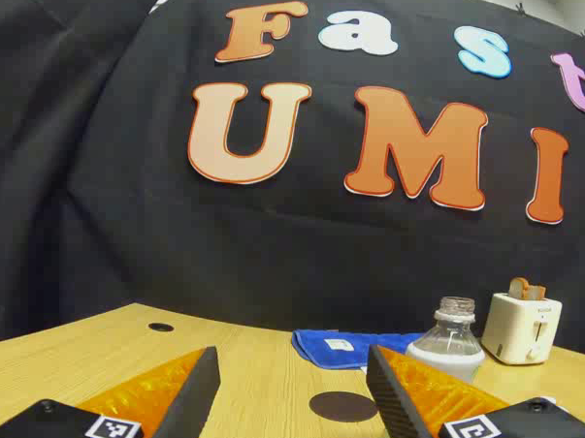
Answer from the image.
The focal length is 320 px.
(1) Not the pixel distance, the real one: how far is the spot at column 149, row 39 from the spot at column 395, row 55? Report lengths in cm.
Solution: 79.0 cm
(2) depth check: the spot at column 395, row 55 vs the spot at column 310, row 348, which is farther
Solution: The spot at column 395, row 55
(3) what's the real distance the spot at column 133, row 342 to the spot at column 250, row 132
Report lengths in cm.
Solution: 58.7 cm
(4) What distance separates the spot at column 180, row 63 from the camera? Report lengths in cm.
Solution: 75.4 cm
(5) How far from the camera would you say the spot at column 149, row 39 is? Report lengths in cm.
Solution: 79.7 cm
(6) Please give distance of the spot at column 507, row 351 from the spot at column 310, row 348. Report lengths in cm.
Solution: 42.4 cm
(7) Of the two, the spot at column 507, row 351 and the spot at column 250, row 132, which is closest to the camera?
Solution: The spot at column 507, row 351
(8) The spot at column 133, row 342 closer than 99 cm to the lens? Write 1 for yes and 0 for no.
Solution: 1
